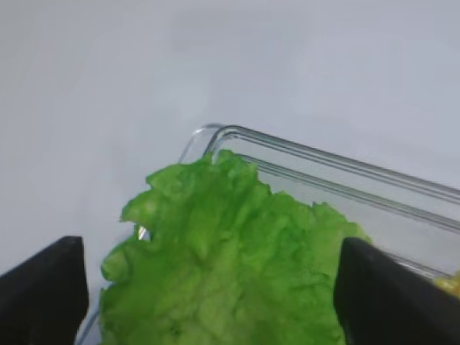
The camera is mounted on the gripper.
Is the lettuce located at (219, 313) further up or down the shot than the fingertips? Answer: Down.
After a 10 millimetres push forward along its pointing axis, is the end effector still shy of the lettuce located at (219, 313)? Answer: Yes.
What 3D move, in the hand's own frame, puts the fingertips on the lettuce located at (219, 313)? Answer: Right: 3 millimetres, down: 38 millimetres, forward: 28 millimetres.
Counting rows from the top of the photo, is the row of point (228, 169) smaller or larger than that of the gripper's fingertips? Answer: Smaller.
